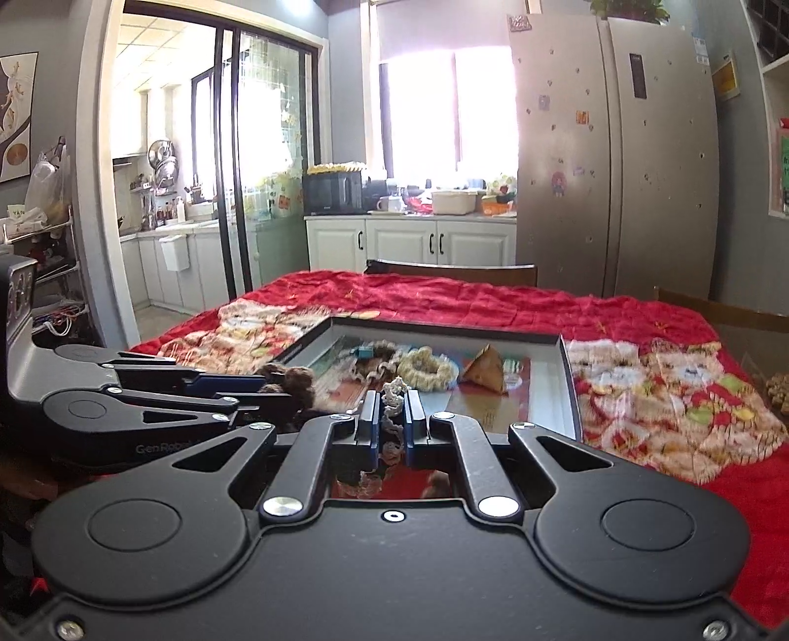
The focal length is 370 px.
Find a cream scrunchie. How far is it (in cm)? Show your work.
Position in the image: (427, 368)
Edges: (401, 357), (455, 386)
Apparent span = √((455 − 401)² + (386 − 357)²) = 61 px
Real span ≈ 6.9 cm
Distance from the camera = focal length × real span / apparent span = 370 × 6.9 / 61 = 41.9 cm
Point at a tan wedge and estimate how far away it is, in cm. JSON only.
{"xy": [486, 373], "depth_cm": 37.8}
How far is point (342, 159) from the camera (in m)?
2.495
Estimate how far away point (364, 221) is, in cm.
214.2
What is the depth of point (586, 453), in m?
0.069
